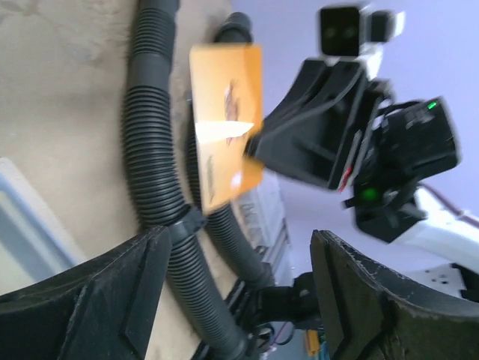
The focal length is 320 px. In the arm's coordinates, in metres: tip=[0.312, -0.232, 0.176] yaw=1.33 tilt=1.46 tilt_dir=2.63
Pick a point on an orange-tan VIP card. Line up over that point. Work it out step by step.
Orange-tan VIP card: at (226, 65)
Going straight down, the gripper lands at: (2, 261)
Offset right in the image ≈ -0.019 m (as if seen from straight overhead; perspective puts the point's pixel right of the landing spot)
Offset up in the image ≈ 0.086 m
Image right, in the arm's axes = (cos(yaw), sin(yaw)) = (cos(1.33), sin(1.33)) = (0.238, 0.971)
Image up, in the arm's axes = (-sin(yaw), cos(yaw)) = (-0.971, 0.238)
Move = offset right · image right + offset up · image up = -0.019 · (0.238, 0.971) + 0.086 · (-0.971, 0.238) = (-0.088, 0.002) m
New position = tip + move = (0.312, -0.232) + (-0.088, 0.002) = (0.224, -0.230) m
Distance to move = √((-0.088)² + 0.002²) = 0.088 m
Lined up already (within 0.02 m)? 0.088 ≥ 0.02, so no
